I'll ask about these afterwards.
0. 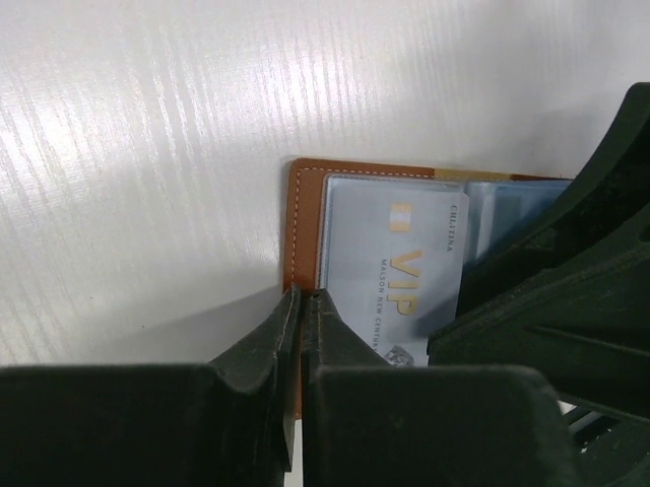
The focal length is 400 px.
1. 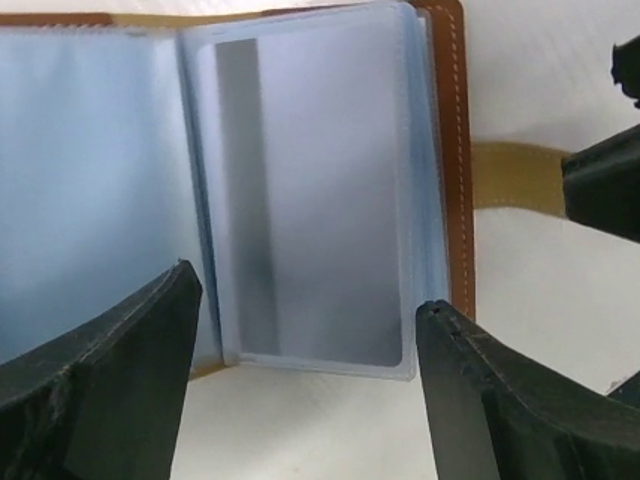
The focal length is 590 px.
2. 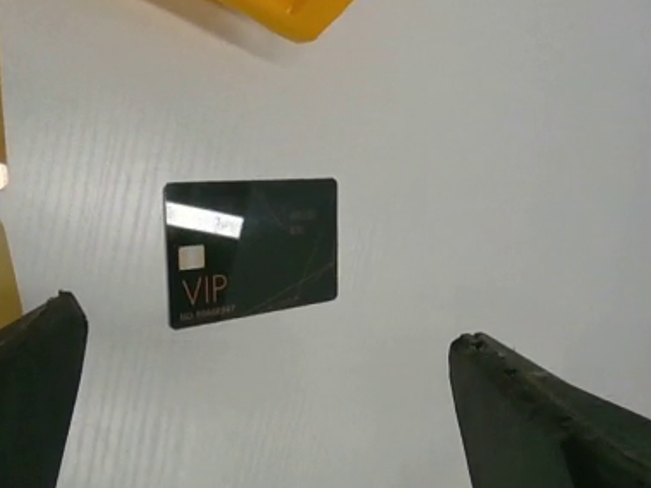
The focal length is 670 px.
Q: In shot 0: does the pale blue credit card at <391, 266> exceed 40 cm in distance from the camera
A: no
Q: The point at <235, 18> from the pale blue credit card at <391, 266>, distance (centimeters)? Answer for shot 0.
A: 10.3
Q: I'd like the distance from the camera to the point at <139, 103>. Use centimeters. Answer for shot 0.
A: 12.2
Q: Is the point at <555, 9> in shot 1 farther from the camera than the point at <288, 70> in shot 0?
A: yes
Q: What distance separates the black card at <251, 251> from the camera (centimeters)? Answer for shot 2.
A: 26.6
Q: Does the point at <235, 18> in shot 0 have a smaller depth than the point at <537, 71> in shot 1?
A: yes
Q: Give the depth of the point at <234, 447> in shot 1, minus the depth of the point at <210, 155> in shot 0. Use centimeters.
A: 5.8
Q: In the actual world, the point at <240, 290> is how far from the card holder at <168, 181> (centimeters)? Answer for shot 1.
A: 3.5
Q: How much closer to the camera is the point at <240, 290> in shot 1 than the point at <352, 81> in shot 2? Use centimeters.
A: 13.4
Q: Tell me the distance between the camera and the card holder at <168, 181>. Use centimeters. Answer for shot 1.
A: 15.7
